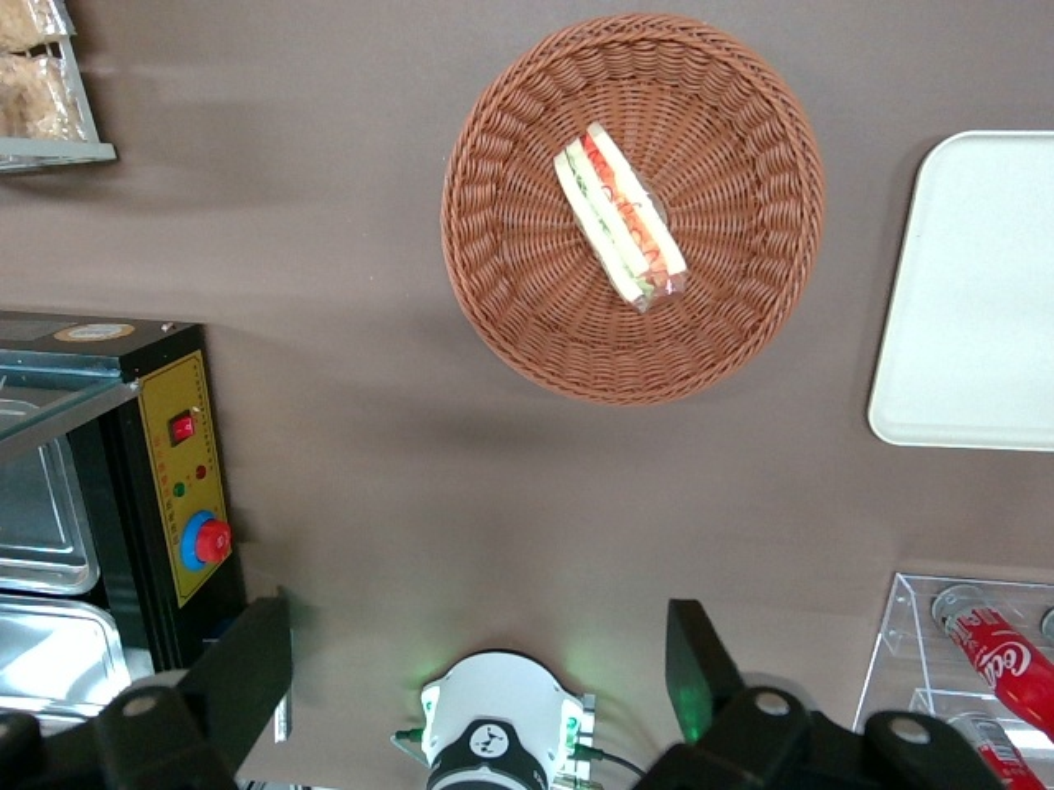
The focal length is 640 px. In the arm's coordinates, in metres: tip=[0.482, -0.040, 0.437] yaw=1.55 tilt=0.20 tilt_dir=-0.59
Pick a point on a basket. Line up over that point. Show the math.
Basket: pixel (513, 280)
Going straight down, the gripper lands at: (567, 304)
Error right in the image ≈ -0.047 m
Error up in the image ≈ 0.021 m
Image right, in the arm's axes = (cos(yaw), sin(yaw)) = (cos(1.55), sin(1.55)) = (0.021, 1.000)
Image up, in the arm's axes = (-sin(yaw), cos(yaw)) = (-1.000, 0.021)
Move = error right × image right + error up × image up = -0.047 × (0.021, 1.000) + 0.021 × (-1.000, 0.021) = (-0.022, -0.047) m
New position = tip + move = (0.482, -0.040) + (-0.022, -0.047) = (0.460, -0.087) m
Distance to move = √((-0.022)² + (-0.047)²) = 0.052 m
Lined up already (within 0.02 m)? 0.052 ≥ 0.02, so no
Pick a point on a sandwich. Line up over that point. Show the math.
Sandwich: pixel (618, 219)
Going straight down, the gripper lands at: (567, 304)
Error right in the image ≈ 0.040 m
Error up in the image ≈ 0.077 m
Image right, in the arm's axes = (cos(yaw), sin(yaw)) = (cos(1.55), sin(1.55)) = (0.021, 1.000)
Image up, in the arm's axes = (-sin(yaw), cos(yaw)) = (-1.000, 0.021)
Move = error right × image right + error up × image up = 0.040 × (0.021, 1.000) + 0.077 × (-1.000, 0.021) = (-0.076, 0.042) m
New position = tip + move = (0.482, -0.040) + (-0.076, 0.042) = (0.406, 0.002) m
Distance to move = √((-0.076)² + 0.042²) = 0.087 m
Lined up already (within 0.02 m)? 0.087 ≥ 0.02, so no
